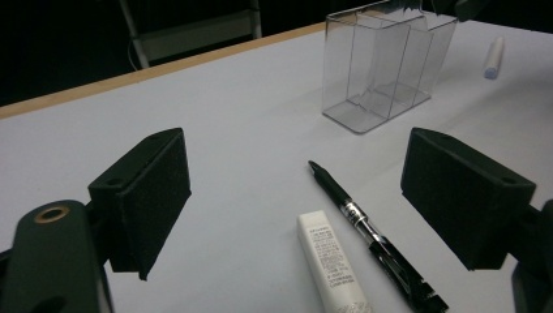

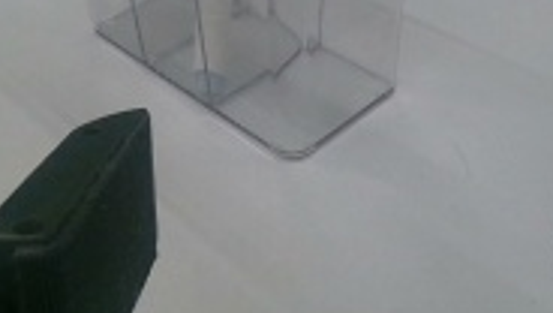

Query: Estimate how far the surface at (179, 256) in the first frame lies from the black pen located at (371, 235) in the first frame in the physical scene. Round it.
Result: Approx. 0.13 m
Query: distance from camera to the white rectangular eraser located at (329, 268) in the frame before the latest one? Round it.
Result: Approx. 0.16 m
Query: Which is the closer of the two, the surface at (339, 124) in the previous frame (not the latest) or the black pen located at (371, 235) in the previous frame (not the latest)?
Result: The black pen located at (371, 235) in the previous frame (not the latest)
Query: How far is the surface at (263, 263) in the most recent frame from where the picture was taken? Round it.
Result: Approx. 0.19 m
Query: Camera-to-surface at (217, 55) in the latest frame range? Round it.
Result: Approx. 0.22 m
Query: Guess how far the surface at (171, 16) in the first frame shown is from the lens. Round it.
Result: Approx. 1.93 m
